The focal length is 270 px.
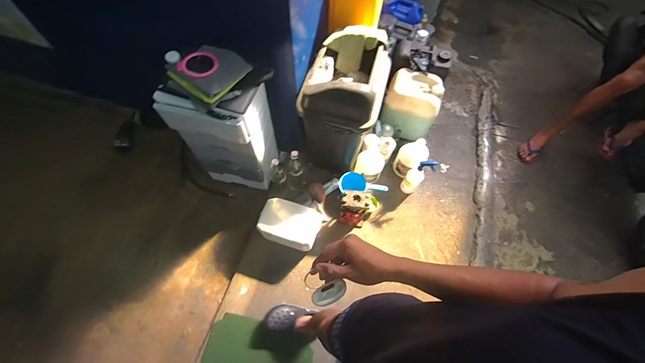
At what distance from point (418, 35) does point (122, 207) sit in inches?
81.66

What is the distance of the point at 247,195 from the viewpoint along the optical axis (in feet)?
5.215

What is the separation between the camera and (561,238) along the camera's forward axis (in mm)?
1528

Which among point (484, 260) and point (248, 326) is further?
point (484, 260)

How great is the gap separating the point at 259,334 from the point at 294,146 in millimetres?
988

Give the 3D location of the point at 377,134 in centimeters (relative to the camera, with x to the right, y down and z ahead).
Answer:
(31.0, -26.1, 153.9)

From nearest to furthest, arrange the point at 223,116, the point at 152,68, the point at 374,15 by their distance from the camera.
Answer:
the point at 223,116 → the point at 374,15 → the point at 152,68

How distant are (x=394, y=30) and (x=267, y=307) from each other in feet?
5.665

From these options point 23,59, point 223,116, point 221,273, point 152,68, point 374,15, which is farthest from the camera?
point 23,59

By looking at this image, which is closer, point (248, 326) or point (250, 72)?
point (250, 72)

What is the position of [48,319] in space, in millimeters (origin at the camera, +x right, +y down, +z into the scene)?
(-1338, 676, 1338)

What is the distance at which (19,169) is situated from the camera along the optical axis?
1.704 meters

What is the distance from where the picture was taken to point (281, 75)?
117.4 cm

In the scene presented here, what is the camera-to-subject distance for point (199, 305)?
1358 mm

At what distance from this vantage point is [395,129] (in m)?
1.627

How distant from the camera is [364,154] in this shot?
1545mm

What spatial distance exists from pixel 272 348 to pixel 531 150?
1868 mm

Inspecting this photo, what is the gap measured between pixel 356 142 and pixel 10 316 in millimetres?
1886

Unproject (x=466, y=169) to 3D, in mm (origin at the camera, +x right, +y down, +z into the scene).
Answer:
(879, -71, 1678)

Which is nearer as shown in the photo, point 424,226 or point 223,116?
point 223,116

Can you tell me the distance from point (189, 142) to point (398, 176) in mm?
1136

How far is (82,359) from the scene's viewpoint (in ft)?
4.060

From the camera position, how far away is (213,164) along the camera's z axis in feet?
4.709
